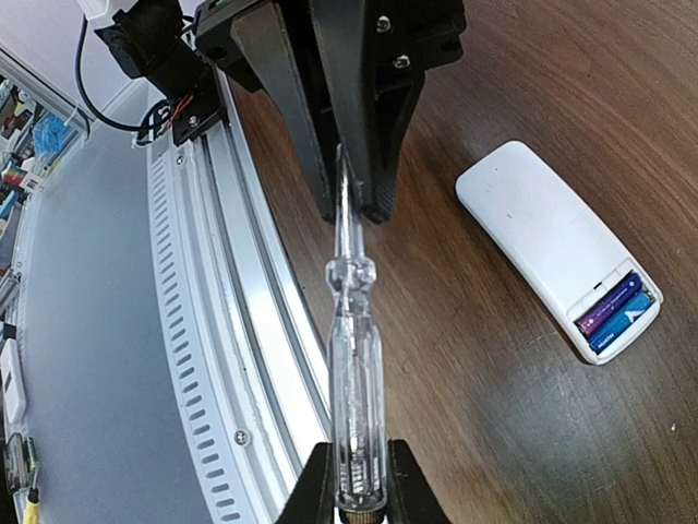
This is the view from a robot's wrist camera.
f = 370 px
Compare the depth of the surface at (591, 243) and the surface at (521, 102); which is closer to the camera? the surface at (591, 243)
camera to the surface at (346, 265) longer than camera to the surface at (50, 381)? no
Find the distance between the surface at (263, 66) and the camera. 4.0 in
Where along the depth axis is the surface at (545, 308), counting from the camera? 7.1 in
Where along the depth axis is the surface at (85, 24), counting from the camera? 9.9 in
Please estimate how far the surface at (346, 265) lies from the surface at (545, 308). 5.4 in
